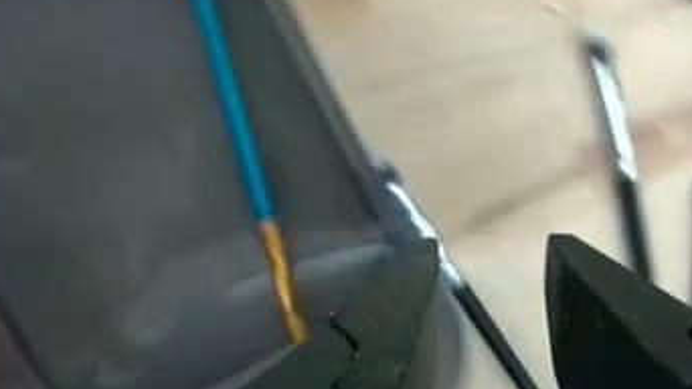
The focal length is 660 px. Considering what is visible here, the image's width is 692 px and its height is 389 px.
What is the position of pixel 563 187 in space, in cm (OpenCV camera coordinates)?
(7.6, -0.2, 22.2)

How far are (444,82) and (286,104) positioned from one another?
0.173ft

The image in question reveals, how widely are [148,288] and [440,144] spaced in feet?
0.352

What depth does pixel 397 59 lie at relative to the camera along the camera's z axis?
0.216 meters

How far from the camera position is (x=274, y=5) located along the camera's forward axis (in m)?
0.214

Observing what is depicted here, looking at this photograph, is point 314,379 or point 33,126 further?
point 33,126

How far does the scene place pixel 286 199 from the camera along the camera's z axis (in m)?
0.223

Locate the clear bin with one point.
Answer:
[3,163]

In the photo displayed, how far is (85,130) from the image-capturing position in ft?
0.722

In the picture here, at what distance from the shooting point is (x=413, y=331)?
0.240 ft

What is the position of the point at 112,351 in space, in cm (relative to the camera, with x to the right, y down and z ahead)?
(-7.6, 5.1, 23.1)

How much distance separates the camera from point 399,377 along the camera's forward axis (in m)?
0.064

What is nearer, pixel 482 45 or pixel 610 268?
pixel 610 268

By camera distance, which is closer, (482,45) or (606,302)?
(606,302)

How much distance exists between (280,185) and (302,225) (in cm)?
1.5

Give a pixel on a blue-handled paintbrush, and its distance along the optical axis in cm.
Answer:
[215,61], 21.6 cm

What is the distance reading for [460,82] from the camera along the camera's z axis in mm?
217

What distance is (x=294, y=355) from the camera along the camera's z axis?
0.227ft

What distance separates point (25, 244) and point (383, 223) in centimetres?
11.5
